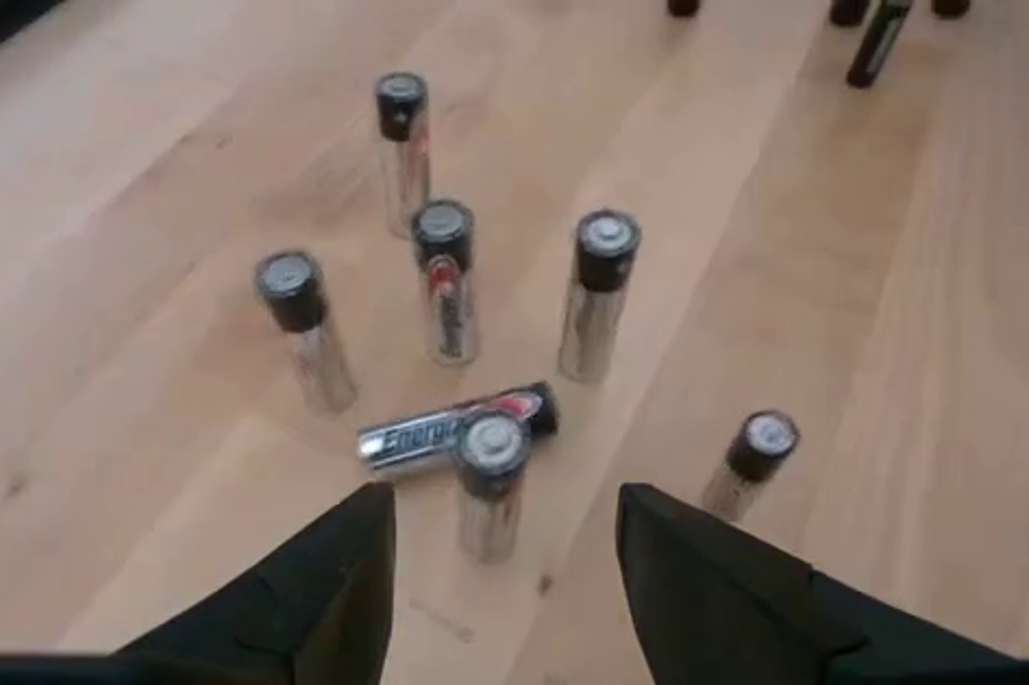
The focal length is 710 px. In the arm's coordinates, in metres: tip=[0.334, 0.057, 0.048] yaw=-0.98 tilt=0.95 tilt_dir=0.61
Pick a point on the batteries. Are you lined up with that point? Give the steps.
Batteries: at (444, 305)
Where the gripper would land if lowered vertically: (500, 635)
Gap right in the picture ≈ -0.012 m
Gap up in the picture ≈ 0.072 m
Picture right, in the arm's axes = (cos(yaw), sin(yaw)) = (cos(-0.98), sin(-0.98)) = (0.557, -0.830)
Picture up, in the arm's axes = (-sin(yaw), cos(yaw)) = (0.830, 0.557)
Move = gap right × picture right + gap up × picture up = -0.012 × (0.557, -0.830) + 0.072 × (0.830, 0.557) = (0.053, 0.050) m
Target = tip + move = (0.334, 0.057) + (0.053, 0.050) = (0.387, 0.107) m
Length of the move = √(0.053² + 0.050²) = 0.073 m
Lined up (within 0.02 m)? 0.073 ≥ 0.02, so no
